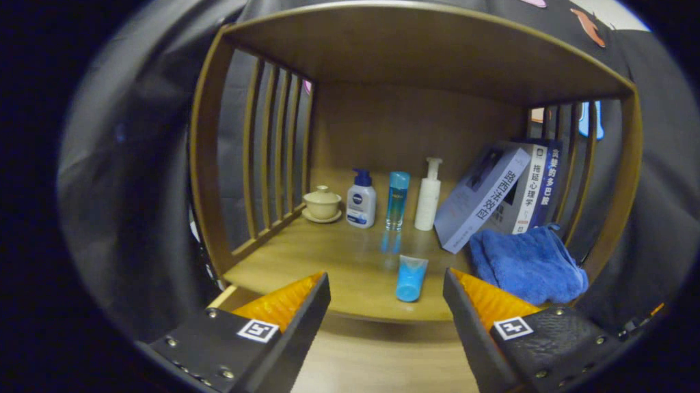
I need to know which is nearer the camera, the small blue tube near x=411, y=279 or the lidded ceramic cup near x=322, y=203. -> The small blue tube.
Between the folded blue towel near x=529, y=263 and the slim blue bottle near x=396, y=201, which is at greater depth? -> The slim blue bottle.
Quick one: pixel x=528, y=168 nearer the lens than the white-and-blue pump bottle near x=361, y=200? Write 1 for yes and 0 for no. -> 1
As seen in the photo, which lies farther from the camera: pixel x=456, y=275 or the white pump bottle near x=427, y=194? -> The white pump bottle near x=427, y=194.
